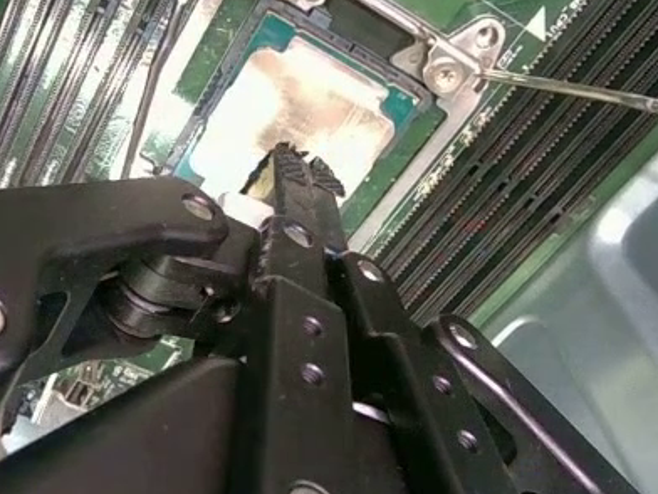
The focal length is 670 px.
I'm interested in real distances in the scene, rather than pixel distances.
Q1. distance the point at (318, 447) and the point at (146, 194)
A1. 5.4 cm

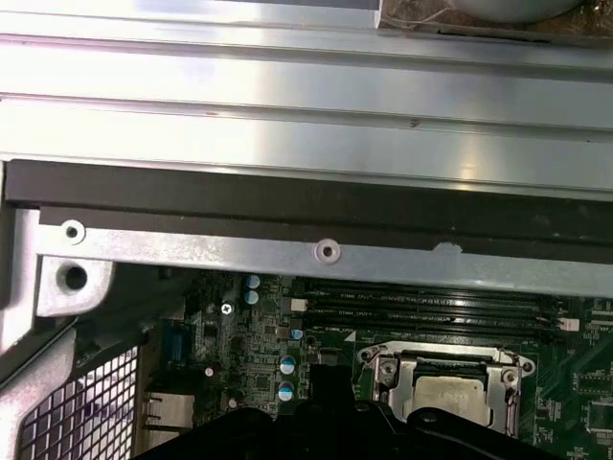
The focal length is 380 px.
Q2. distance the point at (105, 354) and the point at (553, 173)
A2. 27.8 cm

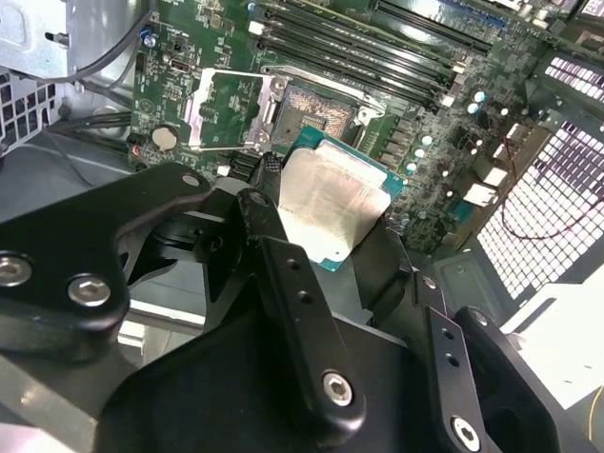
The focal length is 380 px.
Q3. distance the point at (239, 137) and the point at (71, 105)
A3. 14.9 cm

